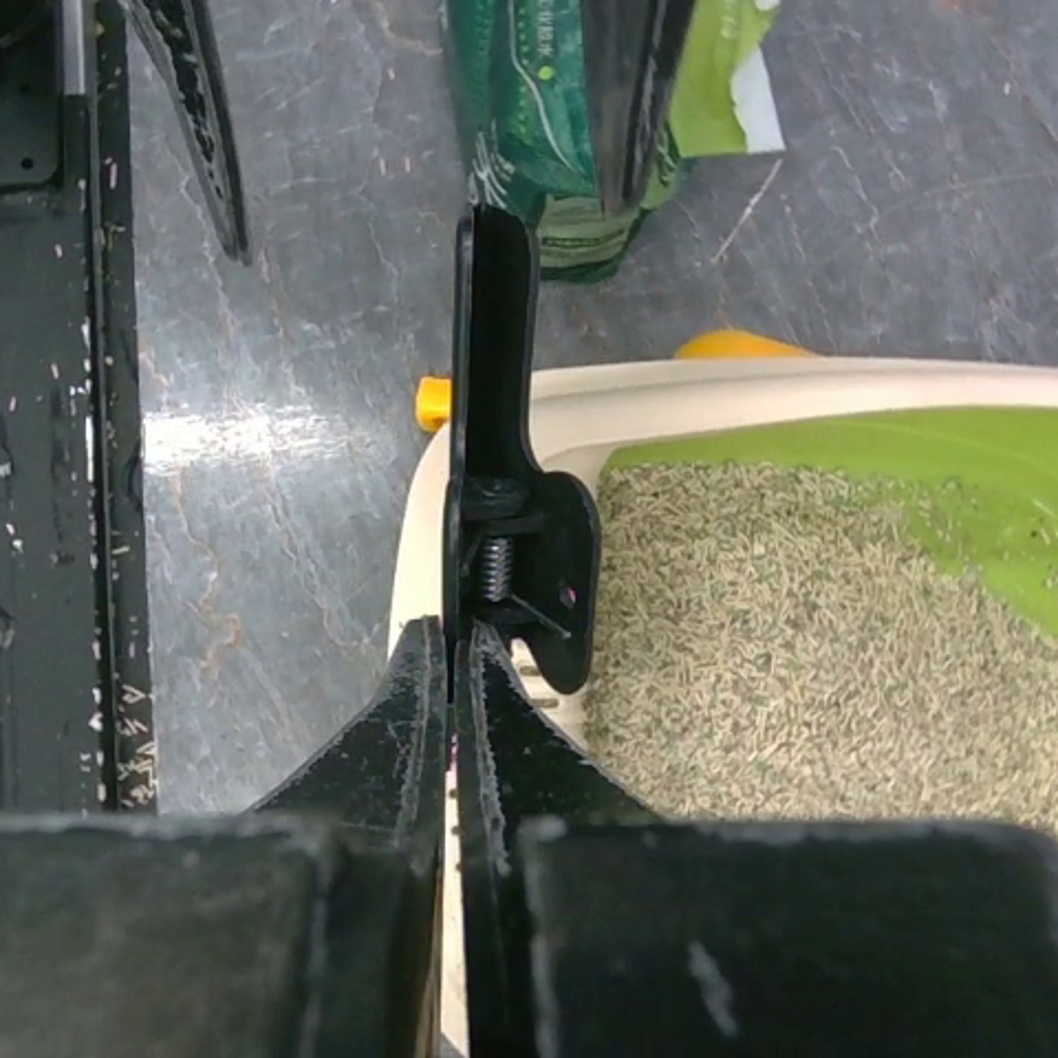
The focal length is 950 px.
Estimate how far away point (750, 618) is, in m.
0.42
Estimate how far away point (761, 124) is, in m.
0.29
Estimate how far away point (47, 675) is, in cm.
44.0
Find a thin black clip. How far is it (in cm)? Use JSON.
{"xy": [519, 508], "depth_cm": 14.2}
